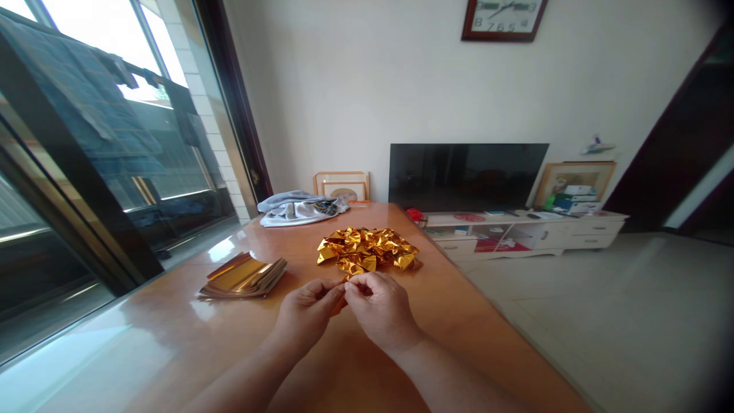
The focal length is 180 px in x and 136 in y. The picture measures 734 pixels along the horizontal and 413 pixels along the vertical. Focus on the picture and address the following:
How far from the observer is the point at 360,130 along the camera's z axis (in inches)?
53.24

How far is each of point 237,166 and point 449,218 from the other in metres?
1.728

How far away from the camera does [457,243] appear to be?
1567 mm

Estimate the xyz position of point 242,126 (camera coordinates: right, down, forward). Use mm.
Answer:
(-810, -730, 1174)

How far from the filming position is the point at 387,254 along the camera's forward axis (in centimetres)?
53.6

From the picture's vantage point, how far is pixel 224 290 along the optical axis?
1.326 ft

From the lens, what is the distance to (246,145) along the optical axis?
3.990ft

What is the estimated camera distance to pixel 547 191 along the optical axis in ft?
6.089

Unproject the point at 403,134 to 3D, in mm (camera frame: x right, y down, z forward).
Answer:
(249, -732, 1308)

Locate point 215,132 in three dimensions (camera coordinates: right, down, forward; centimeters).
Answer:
(-100.4, -69.3, 120.0)

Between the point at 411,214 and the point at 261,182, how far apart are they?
1223 mm

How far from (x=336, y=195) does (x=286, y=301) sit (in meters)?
1.494

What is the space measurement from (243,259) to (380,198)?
1220mm

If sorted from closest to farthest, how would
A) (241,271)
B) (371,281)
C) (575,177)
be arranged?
(371,281) → (241,271) → (575,177)

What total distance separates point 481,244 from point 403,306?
1.710 metres

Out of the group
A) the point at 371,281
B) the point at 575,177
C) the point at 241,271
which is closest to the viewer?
the point at 371,281

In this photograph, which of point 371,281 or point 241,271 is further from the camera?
point 241,271

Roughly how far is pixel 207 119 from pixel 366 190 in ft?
4.066

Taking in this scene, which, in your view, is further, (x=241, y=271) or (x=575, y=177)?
(x=575, y=177)

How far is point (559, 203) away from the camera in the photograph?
1.817m

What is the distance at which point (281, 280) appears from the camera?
462mm

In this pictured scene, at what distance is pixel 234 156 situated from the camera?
124.2 cm
